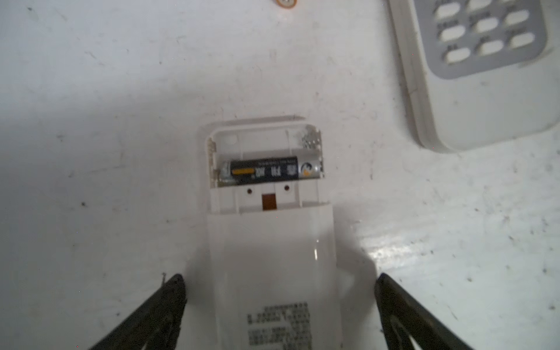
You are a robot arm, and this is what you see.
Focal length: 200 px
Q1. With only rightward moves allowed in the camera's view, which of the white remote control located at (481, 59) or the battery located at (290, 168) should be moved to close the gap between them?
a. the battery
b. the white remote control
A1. a.

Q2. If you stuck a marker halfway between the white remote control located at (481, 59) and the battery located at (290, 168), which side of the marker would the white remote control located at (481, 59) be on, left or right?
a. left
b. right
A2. b.

